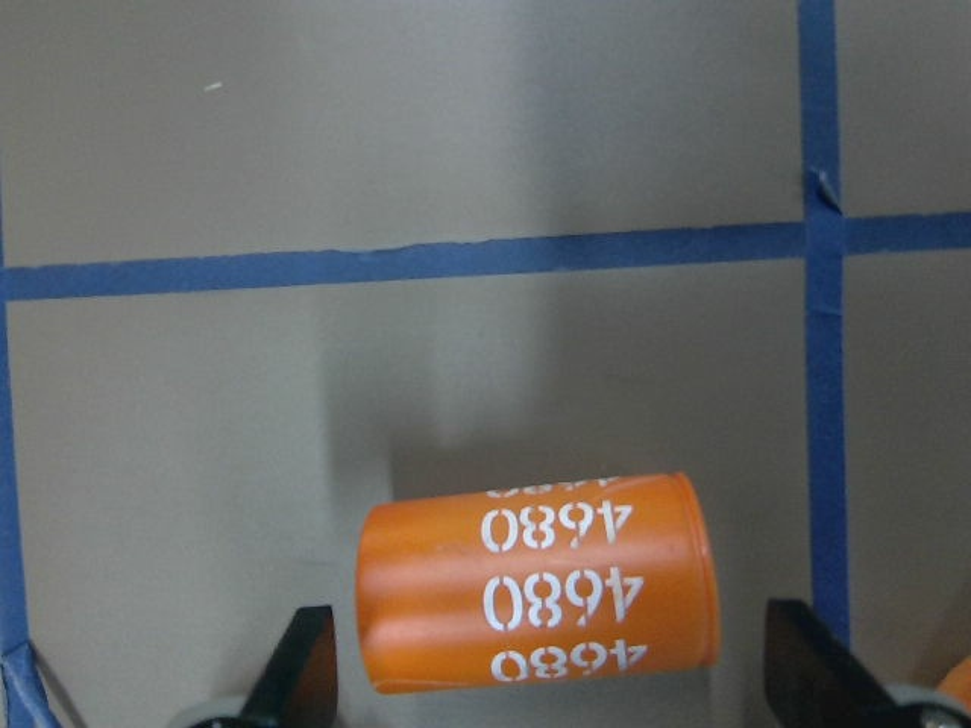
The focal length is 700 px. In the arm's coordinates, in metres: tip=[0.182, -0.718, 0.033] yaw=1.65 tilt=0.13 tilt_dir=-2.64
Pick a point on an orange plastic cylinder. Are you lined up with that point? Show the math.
Orange plastic cylinder: pixel (562, 580)
Going straight down, the gripper lands at: (544, 618)
Offset right in the picture ~ 0.005 m
Offset up in the picture ~ 0.010 m
Picture right, in the arm's axes = (cos(yaw), sin(yaw)) = (cos(1.65), sin(1.65)) = (-0.079, 0.997)
Picture up, in the arm's axes = (-sin(yaw), cos(yaw)) = (-0.997, -0.079)
Move = offset right * picture right + offset up * picture up = 0.005 * (-0.079, 0.997) + 0.010 * (-0.997, -0.079) = (-0.010, 0.004) m
Goal = tip + move = (0.182, -0.718) + (-0.010, 0.004) = (0.172, -0.714) m
Length of the move = sqrt((-0.010)**2 + 0.004**2) = 0.011 m
Lined up (within 0.02 m)? 0.011 < 0.02, so yes
